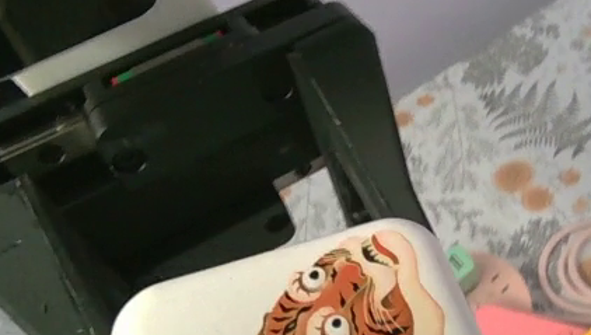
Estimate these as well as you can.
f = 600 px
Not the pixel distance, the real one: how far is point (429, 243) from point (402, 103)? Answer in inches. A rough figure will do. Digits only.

26

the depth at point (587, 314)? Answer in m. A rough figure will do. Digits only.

0.45

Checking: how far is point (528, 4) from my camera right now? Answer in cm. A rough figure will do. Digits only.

80

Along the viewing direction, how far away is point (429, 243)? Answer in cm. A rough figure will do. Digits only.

10

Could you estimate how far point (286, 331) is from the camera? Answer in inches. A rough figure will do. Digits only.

4

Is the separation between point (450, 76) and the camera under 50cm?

no

